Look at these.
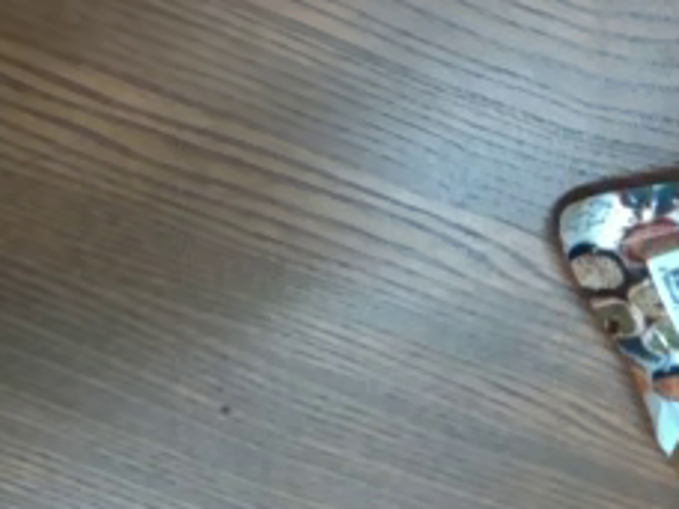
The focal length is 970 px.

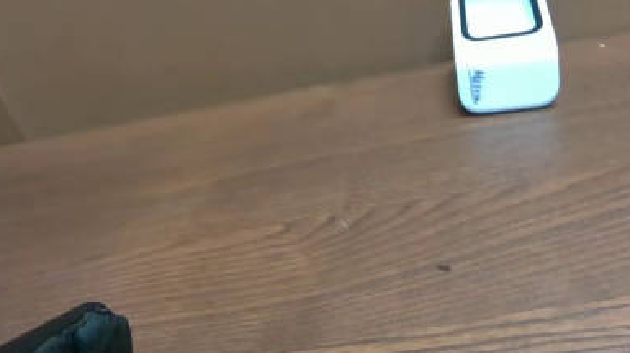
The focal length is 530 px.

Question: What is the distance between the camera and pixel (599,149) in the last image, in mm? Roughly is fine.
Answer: 390 mm

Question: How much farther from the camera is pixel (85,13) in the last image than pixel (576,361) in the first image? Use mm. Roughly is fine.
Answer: 284 mm

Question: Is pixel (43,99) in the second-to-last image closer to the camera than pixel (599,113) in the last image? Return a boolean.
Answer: True

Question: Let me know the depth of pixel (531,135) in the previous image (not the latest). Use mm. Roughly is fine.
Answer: 343 mm

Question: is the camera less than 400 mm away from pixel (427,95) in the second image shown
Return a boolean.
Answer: False

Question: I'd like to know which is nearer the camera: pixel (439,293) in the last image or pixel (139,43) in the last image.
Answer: Pixel (439,293) in the last image

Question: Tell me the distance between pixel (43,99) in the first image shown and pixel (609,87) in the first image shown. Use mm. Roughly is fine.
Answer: 198 mm

